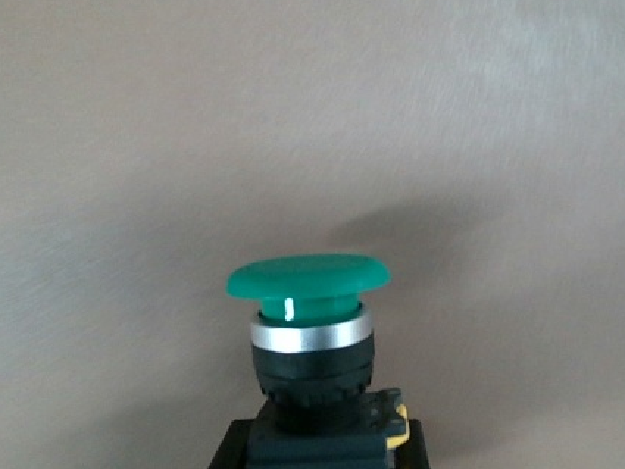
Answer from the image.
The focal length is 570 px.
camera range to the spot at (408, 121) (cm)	17
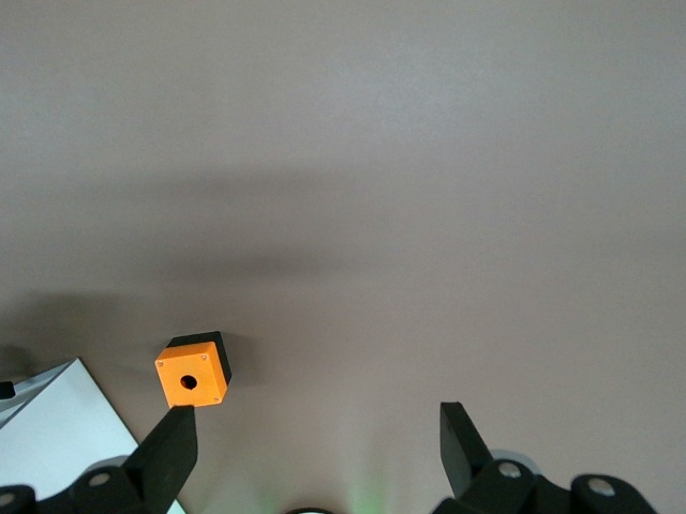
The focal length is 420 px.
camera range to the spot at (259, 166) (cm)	53
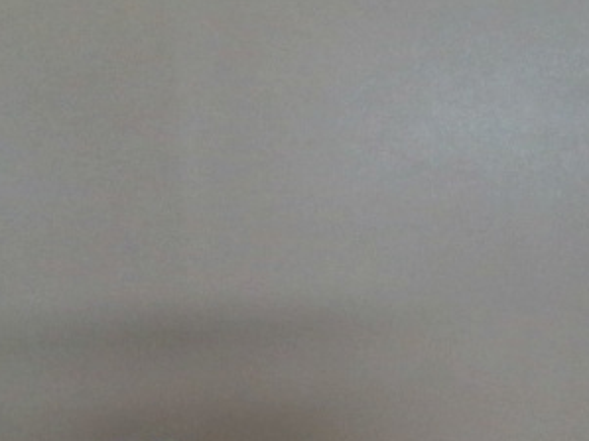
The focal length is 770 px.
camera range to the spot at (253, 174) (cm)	64
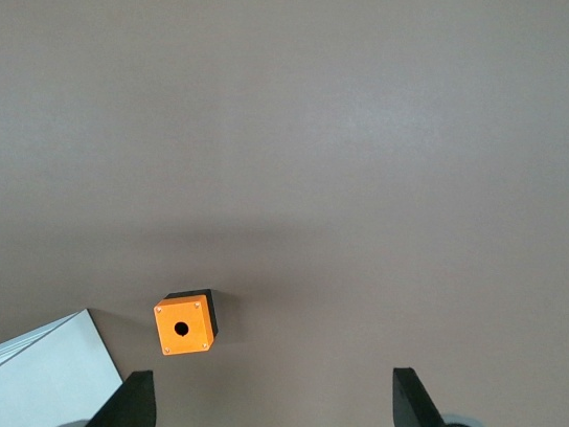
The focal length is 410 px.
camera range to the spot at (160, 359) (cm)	68
